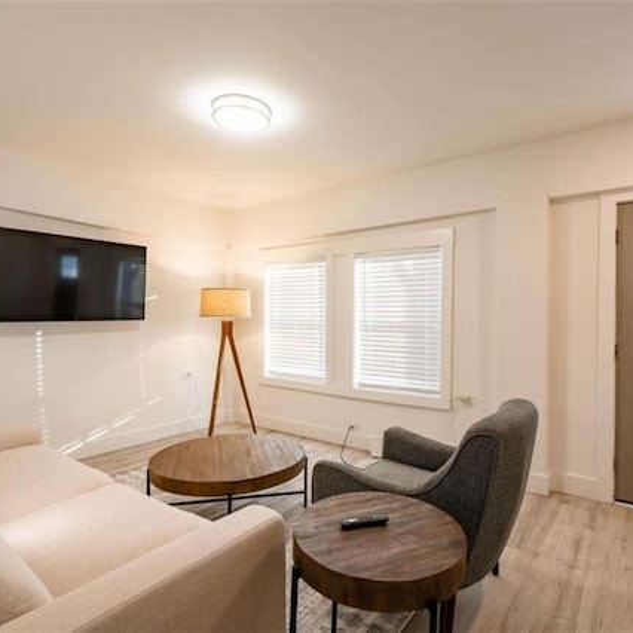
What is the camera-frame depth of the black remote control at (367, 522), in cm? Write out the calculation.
Edges: (340, 525), (388, 519)
Physical span parallel to the image plane ≈ 17.9 cm
Span in pixels = sqrt((388 - 340)^2 + (525 - 519)^2) = 48 px
Focal length ≈ 410 px
Distance from the camera = focal length * physical span / span in pixels = 410 * 17.9 / 48 = 152.9 cm
